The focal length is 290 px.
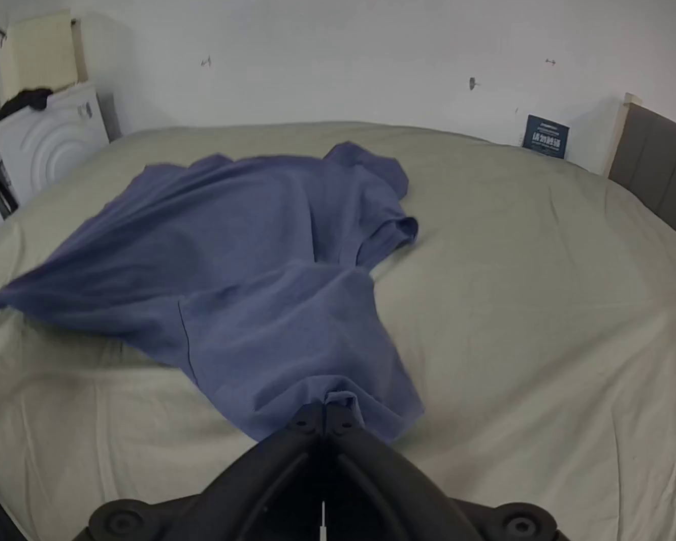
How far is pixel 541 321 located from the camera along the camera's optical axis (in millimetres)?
255

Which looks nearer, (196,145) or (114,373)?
(114,373)

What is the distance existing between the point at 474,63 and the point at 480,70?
0.031 meters

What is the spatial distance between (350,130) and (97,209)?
69.4 cm

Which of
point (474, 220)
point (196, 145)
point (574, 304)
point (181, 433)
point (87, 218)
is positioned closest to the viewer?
point (181, 433)

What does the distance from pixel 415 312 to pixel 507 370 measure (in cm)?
10.3

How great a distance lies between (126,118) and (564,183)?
178.6cm

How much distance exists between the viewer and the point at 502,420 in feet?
0.604

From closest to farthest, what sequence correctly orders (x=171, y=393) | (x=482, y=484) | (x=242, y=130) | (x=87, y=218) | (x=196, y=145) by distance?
(x=482, y=484) < (x=171, y=393) < (x=87, y=218) < (x=196, y=145) < (x=242, y=130)

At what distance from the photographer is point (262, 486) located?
5.7 cm

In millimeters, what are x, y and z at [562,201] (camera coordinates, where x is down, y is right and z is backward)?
(-145, 462, -468)

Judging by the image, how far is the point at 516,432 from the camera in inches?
6.90

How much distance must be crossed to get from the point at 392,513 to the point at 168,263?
34.9cm

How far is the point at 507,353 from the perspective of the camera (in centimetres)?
23.0

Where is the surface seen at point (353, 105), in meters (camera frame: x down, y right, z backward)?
(-0.578, 0.059, -0.913)

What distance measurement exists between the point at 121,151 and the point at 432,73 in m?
1.124

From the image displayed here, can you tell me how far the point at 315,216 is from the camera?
360 millimetres

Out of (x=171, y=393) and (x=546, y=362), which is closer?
(x=171, y=393)

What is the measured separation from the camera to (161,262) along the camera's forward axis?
0.314 metres

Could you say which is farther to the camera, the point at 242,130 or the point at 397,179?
the point at 242,130

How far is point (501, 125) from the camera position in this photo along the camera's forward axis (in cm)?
82.9

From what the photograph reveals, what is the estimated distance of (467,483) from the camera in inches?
5.97

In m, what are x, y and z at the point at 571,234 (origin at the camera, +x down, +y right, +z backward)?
(-0.063, 0.389, -0.378)
